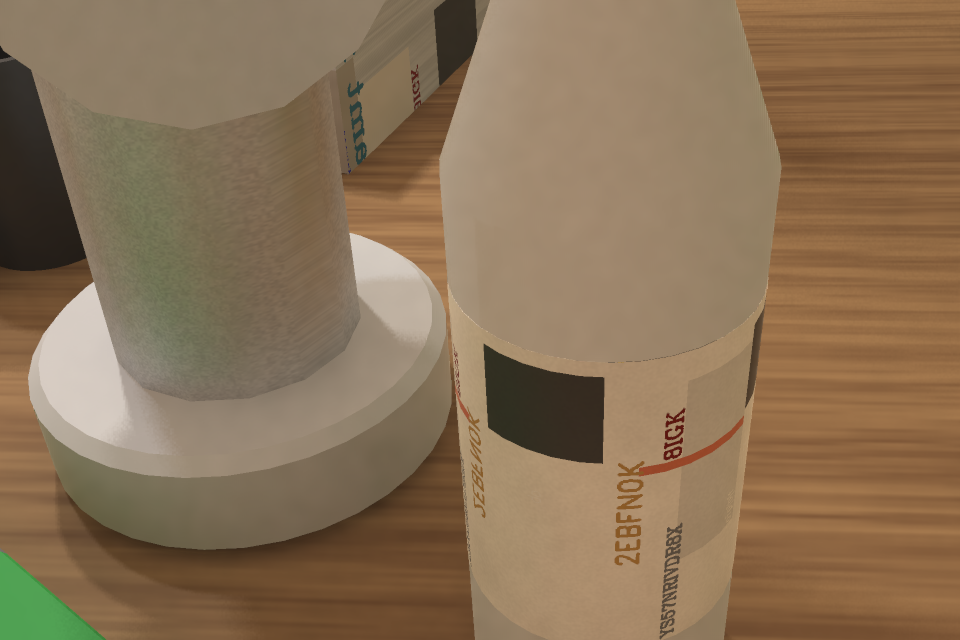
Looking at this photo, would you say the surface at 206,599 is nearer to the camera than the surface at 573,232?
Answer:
no
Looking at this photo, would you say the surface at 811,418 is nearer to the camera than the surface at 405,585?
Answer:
no
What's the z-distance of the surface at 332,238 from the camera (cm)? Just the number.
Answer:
31.0
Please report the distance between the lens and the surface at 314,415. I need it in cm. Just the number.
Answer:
30.6
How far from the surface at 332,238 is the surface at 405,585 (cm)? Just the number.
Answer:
9.6
